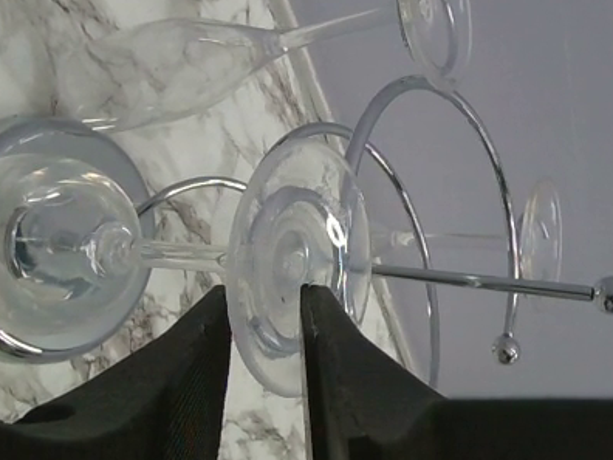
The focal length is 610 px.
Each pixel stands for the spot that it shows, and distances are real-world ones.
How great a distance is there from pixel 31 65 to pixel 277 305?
0.270 metres

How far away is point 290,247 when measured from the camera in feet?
0.537

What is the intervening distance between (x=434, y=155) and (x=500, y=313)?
23.5cm

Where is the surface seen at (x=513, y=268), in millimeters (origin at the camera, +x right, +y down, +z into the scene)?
(100, 19, 296)

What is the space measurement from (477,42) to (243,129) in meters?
0.220

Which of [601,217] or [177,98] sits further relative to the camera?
[601,217]

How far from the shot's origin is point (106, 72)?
39.5 cm

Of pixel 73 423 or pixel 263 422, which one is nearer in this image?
pixel 73 423

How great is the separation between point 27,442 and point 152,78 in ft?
1.360

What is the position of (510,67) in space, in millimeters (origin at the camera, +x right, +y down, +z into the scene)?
(180, -144, 537)

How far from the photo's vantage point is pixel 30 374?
356mm

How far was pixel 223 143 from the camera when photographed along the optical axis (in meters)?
0.499

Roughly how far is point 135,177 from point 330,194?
0.257 meters

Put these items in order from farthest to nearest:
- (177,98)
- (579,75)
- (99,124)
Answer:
(579,75) > (177,98) > (99,124)

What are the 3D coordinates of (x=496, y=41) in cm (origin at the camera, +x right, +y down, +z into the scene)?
(16.5, -16.4, 52.7)

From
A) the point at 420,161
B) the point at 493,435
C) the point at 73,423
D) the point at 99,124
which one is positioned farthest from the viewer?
the point at 420,161

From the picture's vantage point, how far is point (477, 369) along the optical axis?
2.743 ft

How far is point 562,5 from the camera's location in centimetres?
48.4

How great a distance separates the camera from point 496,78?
0.549 metres

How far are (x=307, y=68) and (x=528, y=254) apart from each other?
0.366 metres

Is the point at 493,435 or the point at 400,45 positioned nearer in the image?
the point at 493,435

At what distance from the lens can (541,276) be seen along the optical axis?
12.65 inches

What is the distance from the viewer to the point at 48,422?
6.9 cm
